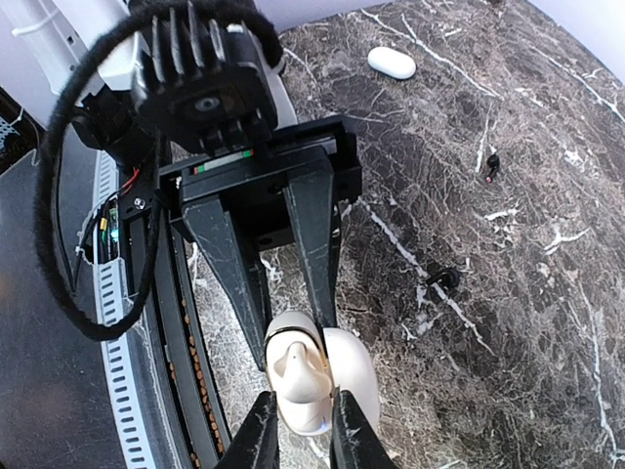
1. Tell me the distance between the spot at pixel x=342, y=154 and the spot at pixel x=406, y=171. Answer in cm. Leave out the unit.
19.6
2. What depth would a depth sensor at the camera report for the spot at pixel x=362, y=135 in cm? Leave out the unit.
36.2
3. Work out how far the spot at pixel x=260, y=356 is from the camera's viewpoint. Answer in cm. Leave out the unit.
12.8
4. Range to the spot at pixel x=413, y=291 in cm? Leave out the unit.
28.3
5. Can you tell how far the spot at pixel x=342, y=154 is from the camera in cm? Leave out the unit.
16.0
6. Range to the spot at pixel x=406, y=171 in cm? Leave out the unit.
33.3
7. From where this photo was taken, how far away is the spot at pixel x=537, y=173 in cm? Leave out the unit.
30.4
